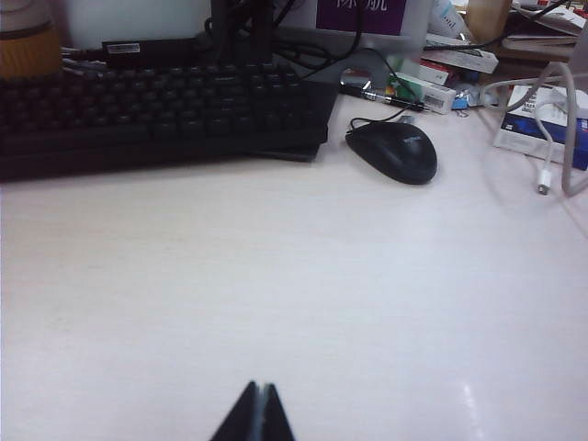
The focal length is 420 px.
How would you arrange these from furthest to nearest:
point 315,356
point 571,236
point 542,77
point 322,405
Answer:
1. point 542,77
2. point 571,236
3. point 315,356
4. point 322,405

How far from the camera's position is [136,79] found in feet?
1.430

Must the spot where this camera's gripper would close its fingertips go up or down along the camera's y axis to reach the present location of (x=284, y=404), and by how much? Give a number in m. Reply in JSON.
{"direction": "down", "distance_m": 0.059}

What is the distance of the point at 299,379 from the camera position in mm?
232

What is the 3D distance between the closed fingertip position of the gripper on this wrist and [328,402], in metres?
0.142

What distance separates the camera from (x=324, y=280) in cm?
29.3

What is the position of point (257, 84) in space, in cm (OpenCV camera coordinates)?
(-4.7, -14.6, 44.7)

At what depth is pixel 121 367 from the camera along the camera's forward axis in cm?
23.3

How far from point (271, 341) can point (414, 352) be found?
86 mm

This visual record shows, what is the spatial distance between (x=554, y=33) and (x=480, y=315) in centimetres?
52.4

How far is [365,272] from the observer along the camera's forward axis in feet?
0.993

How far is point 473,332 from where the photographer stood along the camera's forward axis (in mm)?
265

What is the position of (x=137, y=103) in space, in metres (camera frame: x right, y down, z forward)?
(-0.159, -0.115, 0.405)

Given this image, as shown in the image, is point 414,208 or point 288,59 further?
point 288,59

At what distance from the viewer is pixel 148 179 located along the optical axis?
38.2 centimetres

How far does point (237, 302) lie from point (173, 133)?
0.186 metres

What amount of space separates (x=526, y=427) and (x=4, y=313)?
0.307 metres

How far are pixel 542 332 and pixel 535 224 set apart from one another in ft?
0.408

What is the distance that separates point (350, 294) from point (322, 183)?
14.0 cm

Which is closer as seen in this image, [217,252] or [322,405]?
[322,405]

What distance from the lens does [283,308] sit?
27.2 cm

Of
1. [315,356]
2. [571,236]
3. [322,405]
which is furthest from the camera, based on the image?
[571,236]

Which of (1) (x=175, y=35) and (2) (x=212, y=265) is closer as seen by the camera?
(2) (x=212, y=265)

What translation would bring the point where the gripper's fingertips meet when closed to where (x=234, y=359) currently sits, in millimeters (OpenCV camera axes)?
(-29, 41, 145)

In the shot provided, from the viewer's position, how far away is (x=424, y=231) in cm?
34.6

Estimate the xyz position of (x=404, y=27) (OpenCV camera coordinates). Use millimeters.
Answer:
(134, -253, 546)

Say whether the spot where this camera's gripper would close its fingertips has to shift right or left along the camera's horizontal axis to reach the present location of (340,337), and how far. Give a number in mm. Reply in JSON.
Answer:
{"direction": "right", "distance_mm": 33}
